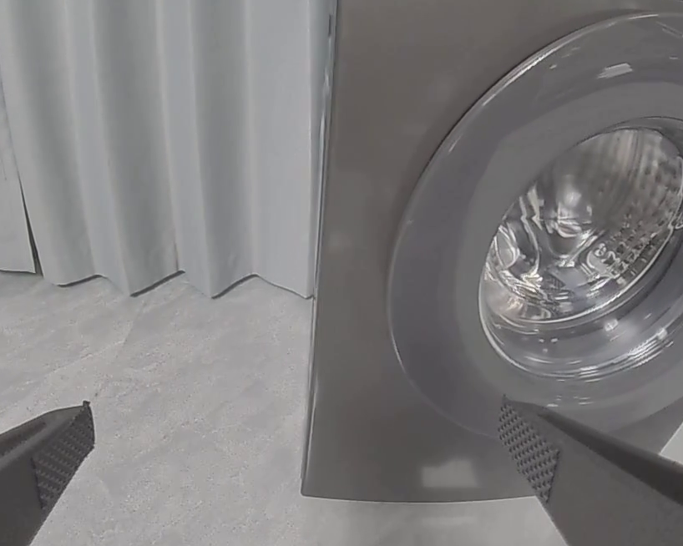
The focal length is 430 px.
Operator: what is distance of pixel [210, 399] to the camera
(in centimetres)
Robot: 78.9 cm
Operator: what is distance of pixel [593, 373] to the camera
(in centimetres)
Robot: 47.6 cm
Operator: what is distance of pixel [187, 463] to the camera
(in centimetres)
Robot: 67.3 cm
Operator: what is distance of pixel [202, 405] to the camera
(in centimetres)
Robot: 77.5 cm
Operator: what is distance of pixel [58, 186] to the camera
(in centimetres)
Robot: 85.1 cm
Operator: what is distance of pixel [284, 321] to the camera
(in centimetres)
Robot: 99.7 cm
